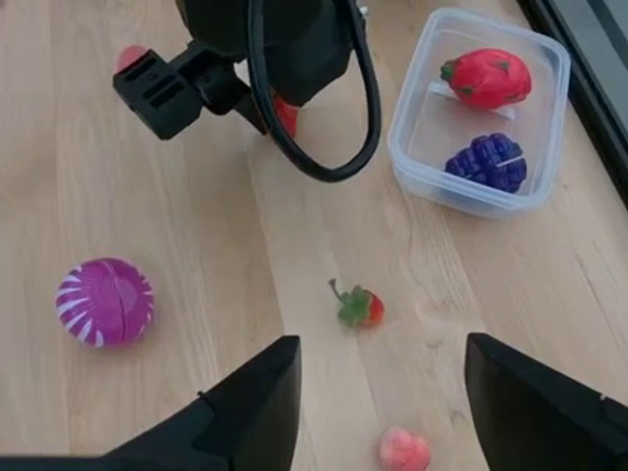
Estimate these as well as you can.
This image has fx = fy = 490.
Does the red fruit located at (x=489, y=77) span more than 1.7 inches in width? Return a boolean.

true

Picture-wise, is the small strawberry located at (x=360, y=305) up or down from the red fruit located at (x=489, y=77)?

down

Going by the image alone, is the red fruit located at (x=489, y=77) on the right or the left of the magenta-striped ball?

right

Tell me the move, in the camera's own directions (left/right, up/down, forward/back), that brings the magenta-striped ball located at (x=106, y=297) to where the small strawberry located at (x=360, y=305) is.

right by 6.0 inches / down by 0.3 inches / forward by 1.7 inches

